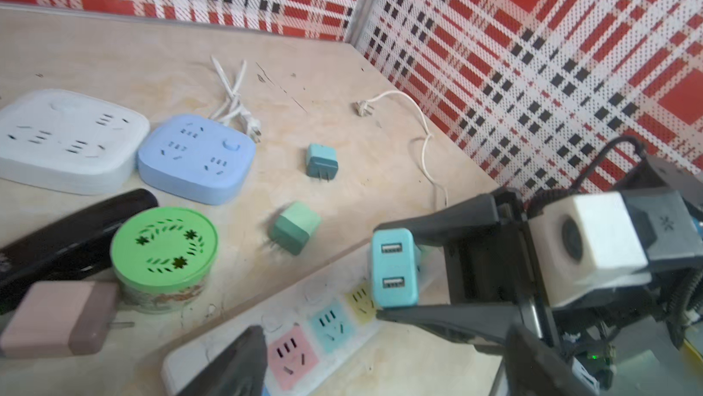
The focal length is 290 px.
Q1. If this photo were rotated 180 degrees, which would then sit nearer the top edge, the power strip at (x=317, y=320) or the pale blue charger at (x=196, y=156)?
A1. the power strip

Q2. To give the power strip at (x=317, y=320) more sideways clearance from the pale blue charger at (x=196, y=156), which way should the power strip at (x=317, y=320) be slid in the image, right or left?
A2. right

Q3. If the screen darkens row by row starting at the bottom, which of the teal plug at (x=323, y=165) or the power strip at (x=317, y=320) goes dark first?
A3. the power strip

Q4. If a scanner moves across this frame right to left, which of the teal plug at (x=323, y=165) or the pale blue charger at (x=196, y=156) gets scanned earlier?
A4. the teal plug

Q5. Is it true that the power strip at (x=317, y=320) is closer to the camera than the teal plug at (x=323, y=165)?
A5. yes

